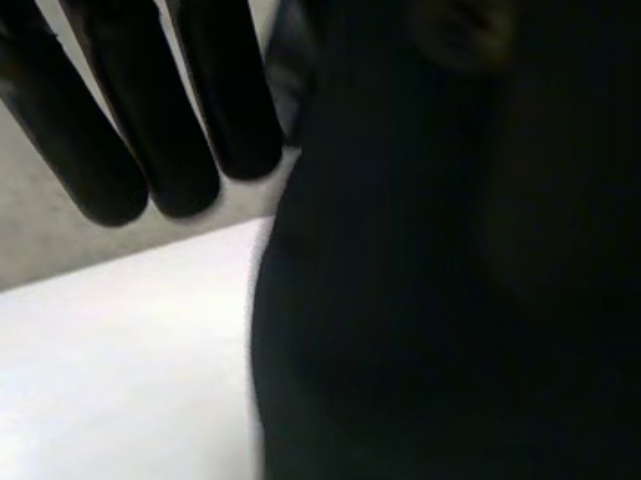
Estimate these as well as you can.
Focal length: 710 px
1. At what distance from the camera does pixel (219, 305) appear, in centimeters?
53.7 cm
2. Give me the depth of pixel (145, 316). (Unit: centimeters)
52.5 cm
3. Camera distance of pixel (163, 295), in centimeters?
55.5 cm
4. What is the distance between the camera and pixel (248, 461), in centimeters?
38.3 cm
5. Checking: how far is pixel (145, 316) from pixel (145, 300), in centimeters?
2.7 cm
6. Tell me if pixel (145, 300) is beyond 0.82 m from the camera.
no
